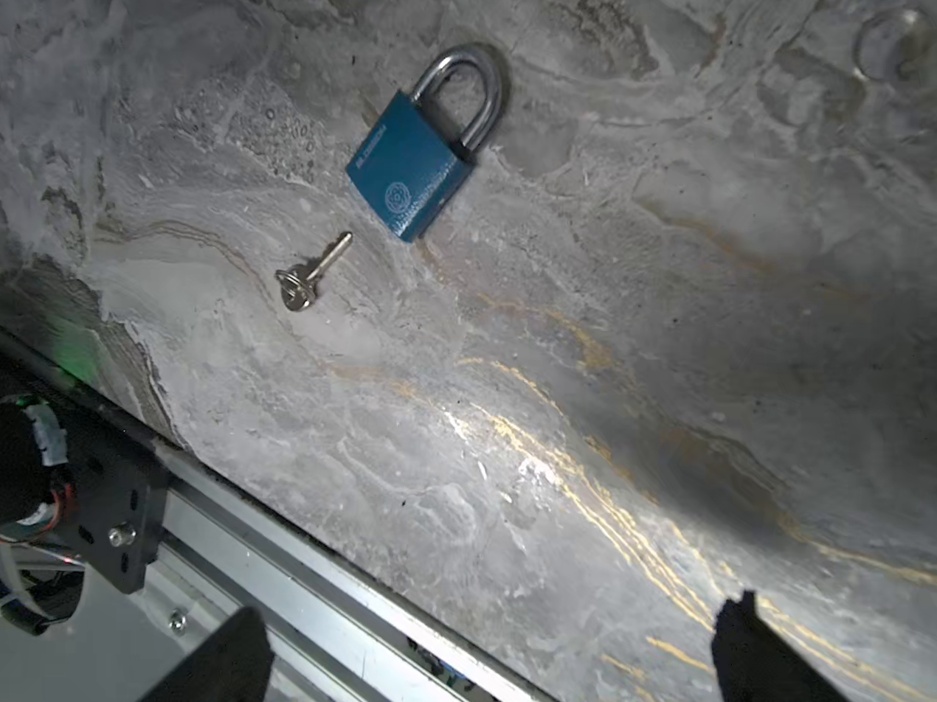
From the end effector fingertips to the blue padlock it is 138 mm.
To center the small silver key on the tool axis, the gripper moves 81 mm left and 18 mm up.
Along the tool axis, the small silver key sits beyond the tool tip by 143 mm.
